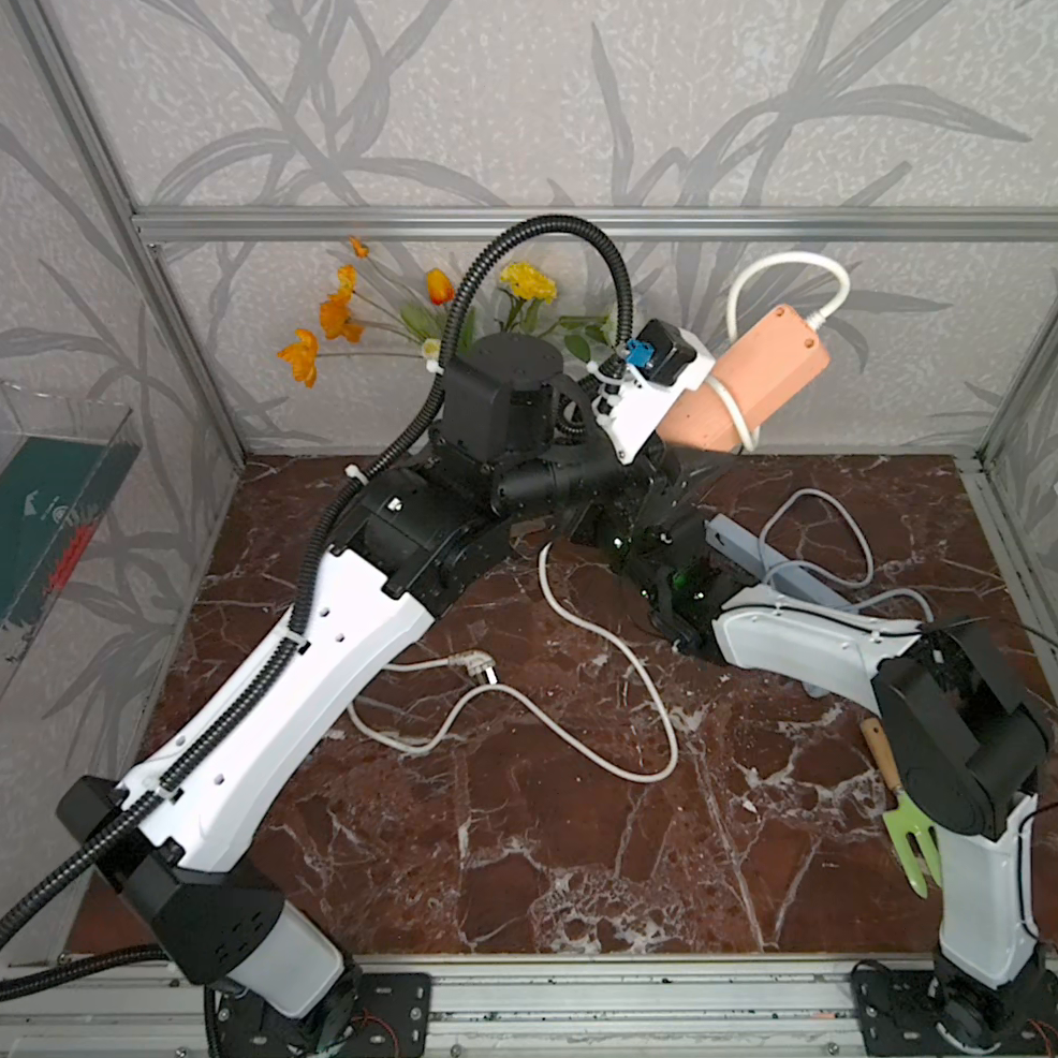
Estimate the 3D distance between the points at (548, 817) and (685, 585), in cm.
33.0
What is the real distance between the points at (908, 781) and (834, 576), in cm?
53.2
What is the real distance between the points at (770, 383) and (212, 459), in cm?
95.8
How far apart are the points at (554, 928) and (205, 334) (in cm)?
88.2
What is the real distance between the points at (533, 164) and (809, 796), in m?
0.796
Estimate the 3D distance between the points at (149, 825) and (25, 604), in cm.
32.2
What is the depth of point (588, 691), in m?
0.974
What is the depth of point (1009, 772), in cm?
52.7
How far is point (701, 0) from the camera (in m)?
0.801
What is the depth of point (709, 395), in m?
0.570
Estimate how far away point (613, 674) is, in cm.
99.0
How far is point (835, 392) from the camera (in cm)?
119.1
